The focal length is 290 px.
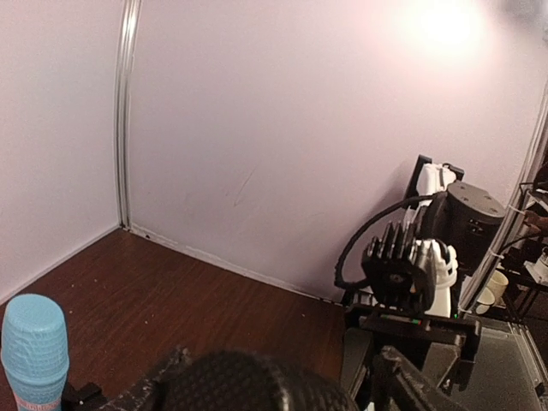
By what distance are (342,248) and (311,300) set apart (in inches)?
5.69

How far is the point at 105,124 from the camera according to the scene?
676 millimetres

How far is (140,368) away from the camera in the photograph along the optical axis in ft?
1.339

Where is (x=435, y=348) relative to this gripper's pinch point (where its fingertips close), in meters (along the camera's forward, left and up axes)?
(0.053, -0.093, -0.029)

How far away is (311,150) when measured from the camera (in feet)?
2.030

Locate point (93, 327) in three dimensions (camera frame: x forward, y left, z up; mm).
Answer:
(457, 370, -223)

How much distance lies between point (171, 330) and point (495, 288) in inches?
34.04

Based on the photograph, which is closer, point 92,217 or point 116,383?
point 116,383

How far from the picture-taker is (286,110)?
1.976 ft

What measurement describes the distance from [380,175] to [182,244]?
586 millimetres

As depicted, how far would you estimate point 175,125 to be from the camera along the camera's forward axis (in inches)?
27.20

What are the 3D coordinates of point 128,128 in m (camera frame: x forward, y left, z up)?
(0.736, 0.447, 0.249)

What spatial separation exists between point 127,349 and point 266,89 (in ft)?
1.970

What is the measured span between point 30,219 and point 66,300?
0.212m

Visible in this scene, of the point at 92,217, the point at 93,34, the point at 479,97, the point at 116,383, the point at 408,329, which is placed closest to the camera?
the point at 408,329

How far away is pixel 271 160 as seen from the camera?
2.147 feet

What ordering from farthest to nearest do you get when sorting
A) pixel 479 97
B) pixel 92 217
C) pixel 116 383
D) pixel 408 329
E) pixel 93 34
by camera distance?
pixel 92 217 → pixel 93 34 → pixel 479 97 → pixel 116 383 → pixel 408 329

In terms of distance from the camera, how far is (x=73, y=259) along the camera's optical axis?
0.613 m

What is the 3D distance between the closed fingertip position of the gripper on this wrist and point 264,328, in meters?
0.498

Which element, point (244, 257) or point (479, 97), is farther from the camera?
point (244, 257)

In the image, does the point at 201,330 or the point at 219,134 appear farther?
the point at 219,134

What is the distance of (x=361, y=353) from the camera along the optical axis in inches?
6.43

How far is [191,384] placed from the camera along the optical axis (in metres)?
0.069

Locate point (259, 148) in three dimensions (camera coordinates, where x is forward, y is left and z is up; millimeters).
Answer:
(652, 51, 151)

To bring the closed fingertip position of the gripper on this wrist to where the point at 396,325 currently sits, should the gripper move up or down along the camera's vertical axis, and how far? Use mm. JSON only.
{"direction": "down", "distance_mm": 22}

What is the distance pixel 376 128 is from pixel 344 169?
0.378 ft

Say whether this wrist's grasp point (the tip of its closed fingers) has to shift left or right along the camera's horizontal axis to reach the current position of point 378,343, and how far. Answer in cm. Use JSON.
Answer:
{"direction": "right", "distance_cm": 6.4}
